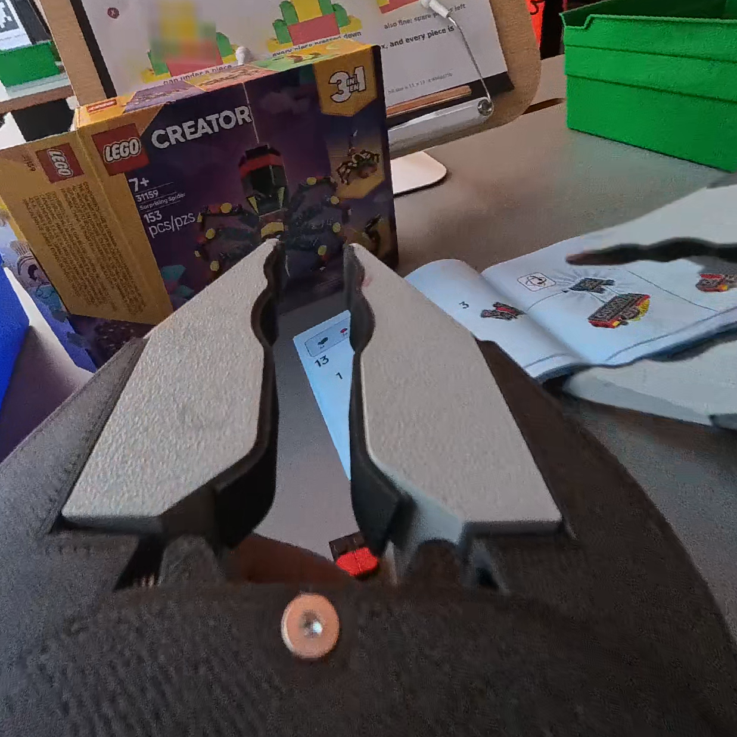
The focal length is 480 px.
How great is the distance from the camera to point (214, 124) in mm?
212

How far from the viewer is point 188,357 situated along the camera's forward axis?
8.8cm

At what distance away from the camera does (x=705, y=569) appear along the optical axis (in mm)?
183

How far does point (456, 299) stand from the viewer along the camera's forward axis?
261 mm

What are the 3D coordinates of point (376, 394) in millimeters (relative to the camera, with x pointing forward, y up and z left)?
(85, -3, -1)

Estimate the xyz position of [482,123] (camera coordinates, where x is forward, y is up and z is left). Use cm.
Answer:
(35.5, 19.2, -8.7)

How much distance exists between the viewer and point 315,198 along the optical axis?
0.26 meters

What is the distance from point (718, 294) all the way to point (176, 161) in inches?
11.20

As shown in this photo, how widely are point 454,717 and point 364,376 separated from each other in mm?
48

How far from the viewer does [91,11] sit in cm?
24.8

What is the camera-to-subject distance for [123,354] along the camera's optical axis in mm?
87

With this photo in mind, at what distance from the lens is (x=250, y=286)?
0.11 metres

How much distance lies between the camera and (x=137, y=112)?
0.19 meters

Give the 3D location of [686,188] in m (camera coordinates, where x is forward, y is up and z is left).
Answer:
(0.356, 0.135, -0.226)
